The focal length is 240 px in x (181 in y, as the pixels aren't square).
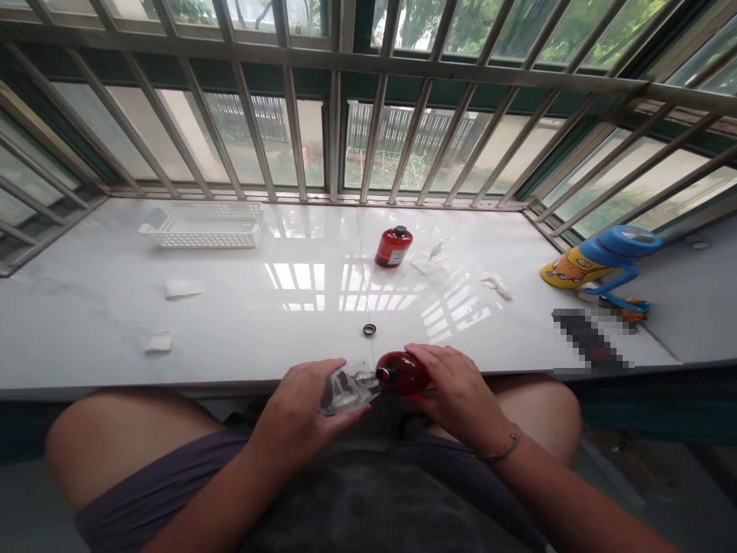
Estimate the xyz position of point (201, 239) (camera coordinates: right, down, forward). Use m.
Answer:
(-0.415, -0.121, 0.560)

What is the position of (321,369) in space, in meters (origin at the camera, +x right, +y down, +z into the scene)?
(-0.060, 0.154, 0.298)

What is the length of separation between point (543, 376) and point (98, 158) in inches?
54.44

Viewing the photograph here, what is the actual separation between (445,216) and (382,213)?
9.05 inches

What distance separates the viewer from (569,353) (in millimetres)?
570

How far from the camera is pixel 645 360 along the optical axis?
0.58 m

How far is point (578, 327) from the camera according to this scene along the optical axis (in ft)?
1.90

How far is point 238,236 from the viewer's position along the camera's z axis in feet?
1.85

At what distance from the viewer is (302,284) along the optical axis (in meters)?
1.37

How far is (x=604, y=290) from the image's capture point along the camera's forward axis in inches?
22.85

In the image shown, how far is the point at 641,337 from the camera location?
0.59 meters

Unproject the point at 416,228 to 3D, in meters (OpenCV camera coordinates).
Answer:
(0.169, -0.229, 0.862)

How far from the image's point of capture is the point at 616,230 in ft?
1.68

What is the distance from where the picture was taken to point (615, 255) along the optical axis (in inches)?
20.59
